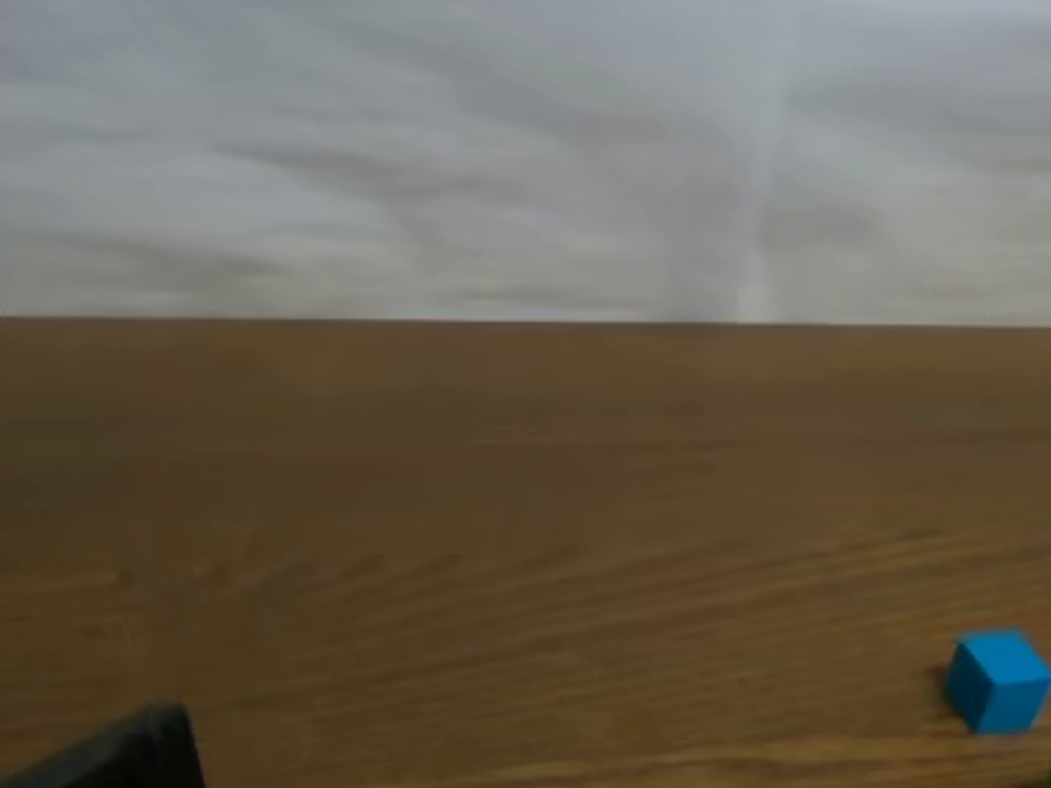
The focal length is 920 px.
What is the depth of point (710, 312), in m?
0.681
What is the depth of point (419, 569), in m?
0.400
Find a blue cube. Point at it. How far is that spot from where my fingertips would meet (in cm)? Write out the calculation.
Where the fingertips would meet: at (629, 770), depth ≈ 9.6 cm
Blue cube: at (1001, 679), depth ≈ 34.0 cm
Forward = object depth - fingertip depth = 34.0 - 9.6 = 24.4 cm
Right of the fingertips ≈ 13.9 cm
Down from the fingertips ≈ 5.7 cm
Total distance = sqrt(forward^2 + right^2 + down^2) = sqrt(24.4^2 + 13.9^2 + 5.7^2) = 28.7 cm
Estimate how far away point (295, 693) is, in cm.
33.0
